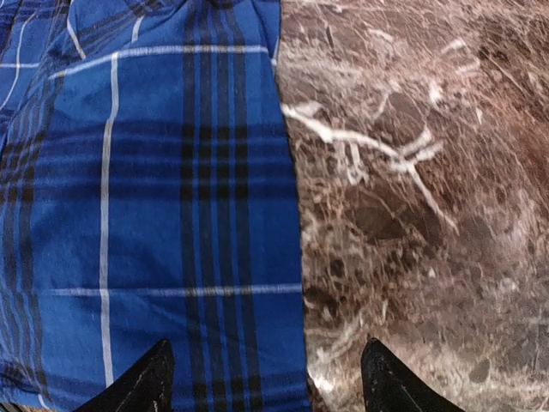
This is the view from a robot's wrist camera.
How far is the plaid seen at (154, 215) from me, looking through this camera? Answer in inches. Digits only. 5.1
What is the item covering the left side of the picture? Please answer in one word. Cloth
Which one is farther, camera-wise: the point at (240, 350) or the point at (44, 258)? point at (240, 350)
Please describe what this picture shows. A blue plaid cloth with black and white stripes lies on a brown marble-patterned surface, with two dark gripper fingers visible at the bottom edge.
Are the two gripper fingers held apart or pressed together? The two gripper fingers are held apart.
